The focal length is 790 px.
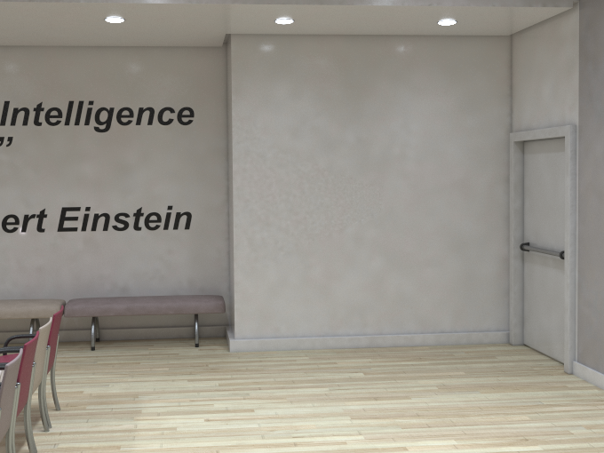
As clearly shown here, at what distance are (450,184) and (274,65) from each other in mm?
2407

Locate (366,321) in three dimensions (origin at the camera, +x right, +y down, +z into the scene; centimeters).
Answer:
(73, 108, 900)

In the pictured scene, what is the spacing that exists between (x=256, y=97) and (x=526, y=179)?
3.14m

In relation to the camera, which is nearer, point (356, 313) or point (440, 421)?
point (440, 421)

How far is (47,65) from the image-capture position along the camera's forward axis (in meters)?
9.11

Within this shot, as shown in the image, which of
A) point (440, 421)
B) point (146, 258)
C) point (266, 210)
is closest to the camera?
point (440, 421)

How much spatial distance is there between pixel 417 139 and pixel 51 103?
430 centimetres

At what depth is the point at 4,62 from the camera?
9.04 metres

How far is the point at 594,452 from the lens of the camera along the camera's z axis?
5.63m

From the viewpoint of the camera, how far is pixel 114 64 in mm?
9227

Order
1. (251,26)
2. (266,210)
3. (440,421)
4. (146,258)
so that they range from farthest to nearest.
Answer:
1. (146,258)
2. (266,210)
3. (251,26)
4. (440,421)

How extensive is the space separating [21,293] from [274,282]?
305 centimetres

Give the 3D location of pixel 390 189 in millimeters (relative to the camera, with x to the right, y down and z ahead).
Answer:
(994, -418, 8951)

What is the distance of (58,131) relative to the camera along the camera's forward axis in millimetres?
9178

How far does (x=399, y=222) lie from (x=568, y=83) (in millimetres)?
2346

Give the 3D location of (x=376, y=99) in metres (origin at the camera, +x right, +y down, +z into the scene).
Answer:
(0.83, -1.43, 8.86)

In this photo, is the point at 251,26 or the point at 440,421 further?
the point at 251,26

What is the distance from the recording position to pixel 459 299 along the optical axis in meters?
9.15

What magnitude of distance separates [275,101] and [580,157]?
10.5 feet

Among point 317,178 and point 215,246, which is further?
point 215,246

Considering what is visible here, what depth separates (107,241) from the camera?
9.35m

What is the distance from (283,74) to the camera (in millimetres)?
8687

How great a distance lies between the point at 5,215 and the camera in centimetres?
915
